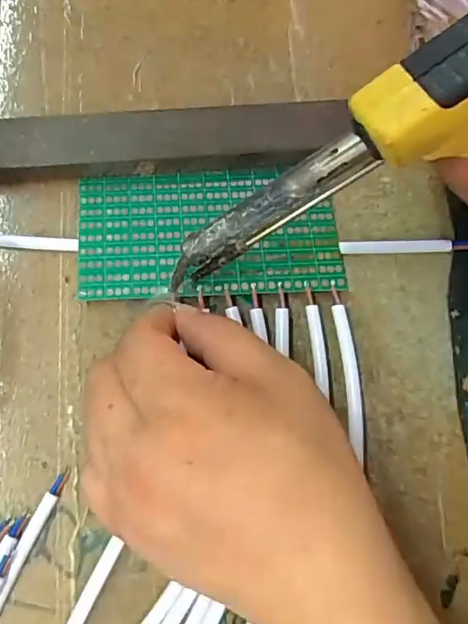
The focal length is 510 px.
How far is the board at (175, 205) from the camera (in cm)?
25.5
